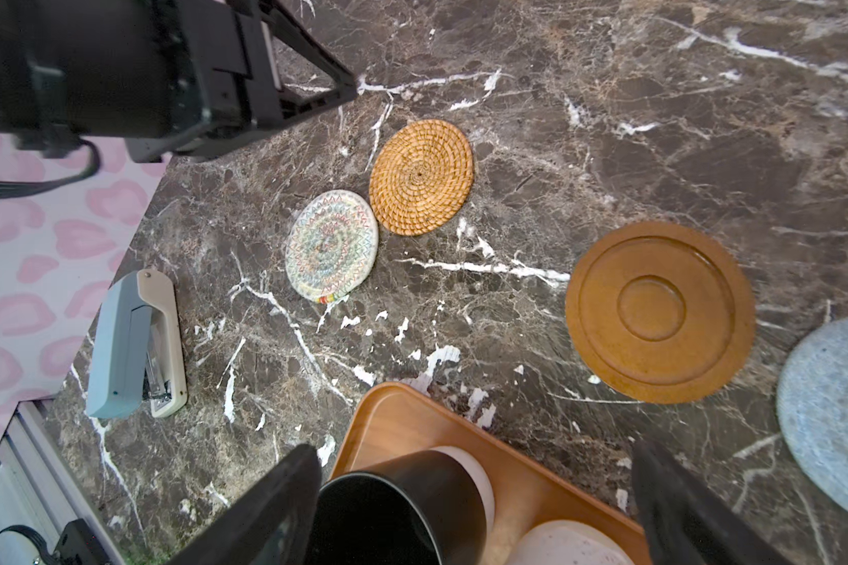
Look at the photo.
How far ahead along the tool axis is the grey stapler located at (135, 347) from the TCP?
8.3 inches
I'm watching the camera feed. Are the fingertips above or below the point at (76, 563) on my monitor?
above
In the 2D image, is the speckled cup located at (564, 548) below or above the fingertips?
below
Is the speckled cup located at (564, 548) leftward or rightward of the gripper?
right
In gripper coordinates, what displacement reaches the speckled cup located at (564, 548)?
right by 1.8 inches / down by 4.3 inches / forward by 1.4 inches
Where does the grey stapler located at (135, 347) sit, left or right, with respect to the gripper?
left
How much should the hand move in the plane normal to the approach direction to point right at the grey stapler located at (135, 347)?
left by 13.5 inches / down by 5.3 inches
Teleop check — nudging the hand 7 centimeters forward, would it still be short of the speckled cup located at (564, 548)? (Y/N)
N
